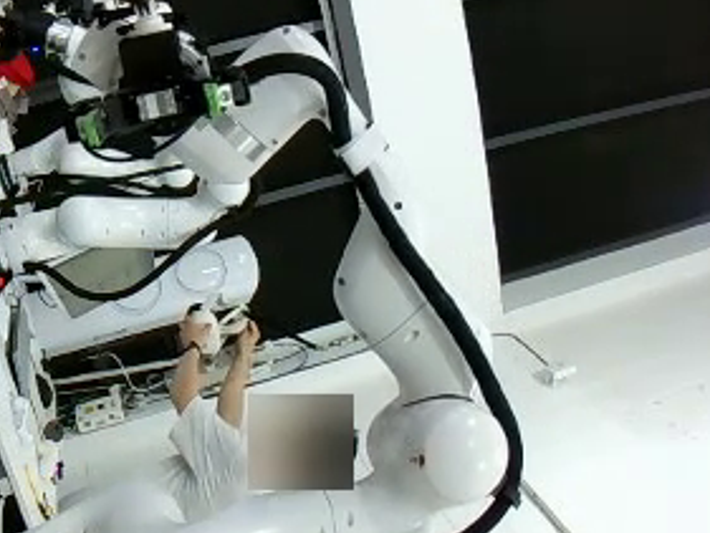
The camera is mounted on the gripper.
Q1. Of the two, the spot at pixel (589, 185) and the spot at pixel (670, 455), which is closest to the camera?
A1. The spot at pixel (670, 455) sits closer.

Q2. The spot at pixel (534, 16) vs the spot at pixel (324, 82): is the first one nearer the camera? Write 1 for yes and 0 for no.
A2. 0

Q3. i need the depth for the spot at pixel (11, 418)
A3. The depth is 2.02 metres.

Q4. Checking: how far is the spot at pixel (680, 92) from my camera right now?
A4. I'd say 5.09 metres.

